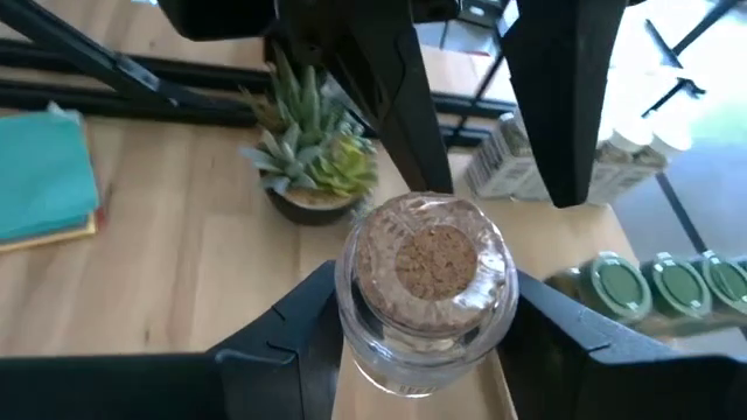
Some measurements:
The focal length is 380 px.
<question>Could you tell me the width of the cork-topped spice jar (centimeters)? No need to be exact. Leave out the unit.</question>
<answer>4</answer>
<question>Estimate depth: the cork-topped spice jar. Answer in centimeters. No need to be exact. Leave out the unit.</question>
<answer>7</answer>
